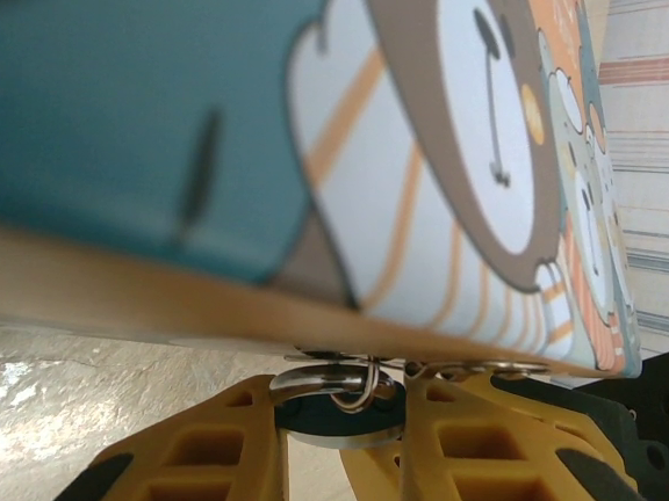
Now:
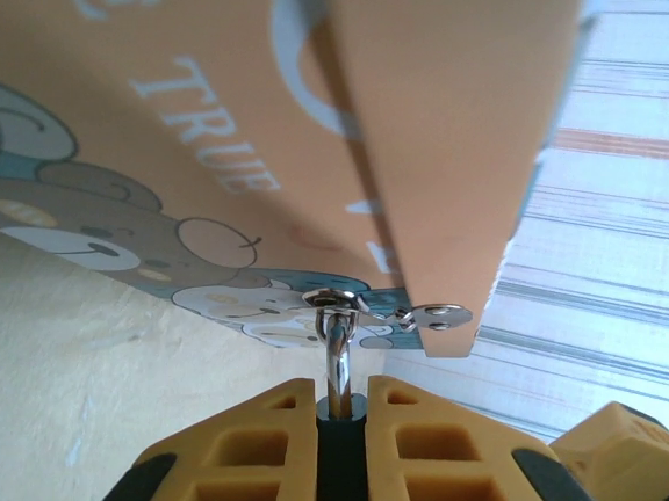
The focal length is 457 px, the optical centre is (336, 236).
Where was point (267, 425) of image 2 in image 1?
on the gripper
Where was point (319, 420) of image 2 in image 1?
on the gripper
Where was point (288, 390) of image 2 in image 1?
on the gripper
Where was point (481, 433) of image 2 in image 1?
on the gripper
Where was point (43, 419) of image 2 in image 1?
out of view
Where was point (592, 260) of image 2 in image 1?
out of view
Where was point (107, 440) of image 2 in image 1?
out of view
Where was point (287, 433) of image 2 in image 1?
on the gripper
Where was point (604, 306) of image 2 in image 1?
out of view
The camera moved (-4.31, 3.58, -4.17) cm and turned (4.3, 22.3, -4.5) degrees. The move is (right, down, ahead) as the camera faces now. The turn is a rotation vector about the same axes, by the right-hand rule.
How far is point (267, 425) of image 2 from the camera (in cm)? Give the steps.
Match in image 1: it moves with the camera, so can't triangulate
Estimated depth ≈ 7.2 cm
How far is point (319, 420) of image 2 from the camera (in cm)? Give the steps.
Match in image 1: it moves with the camera, so can't triangulate
Estimated depth ≈ 7.4 cm
